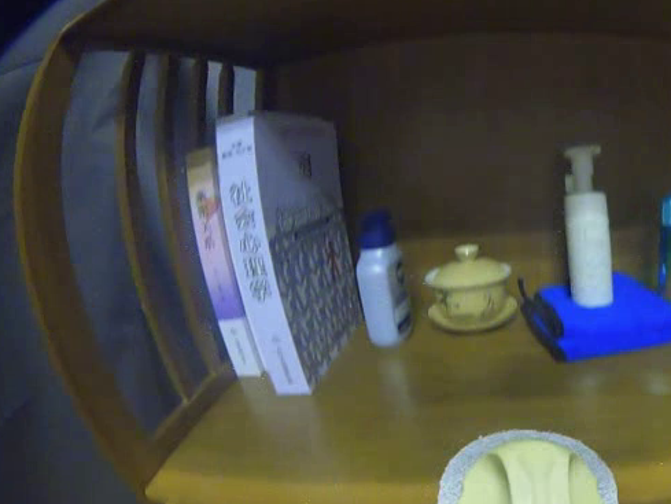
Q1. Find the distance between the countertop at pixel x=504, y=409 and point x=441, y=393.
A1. Around 55 millimeters, point to point.

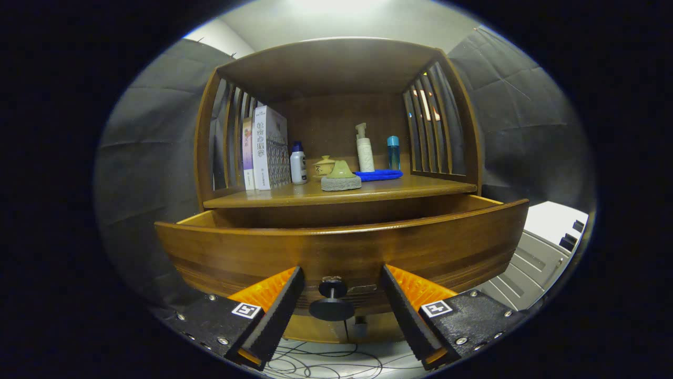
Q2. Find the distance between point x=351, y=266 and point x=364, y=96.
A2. Around 633 millimeters, point to point.

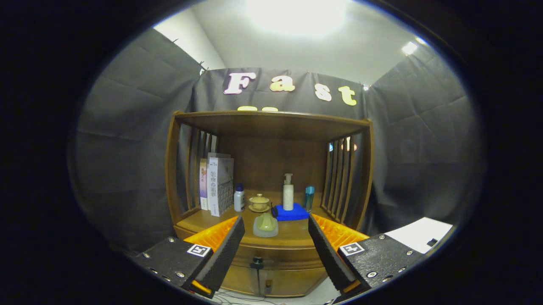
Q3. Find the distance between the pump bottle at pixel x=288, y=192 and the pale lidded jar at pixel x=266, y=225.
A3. Around 216 millimeters, point to point.

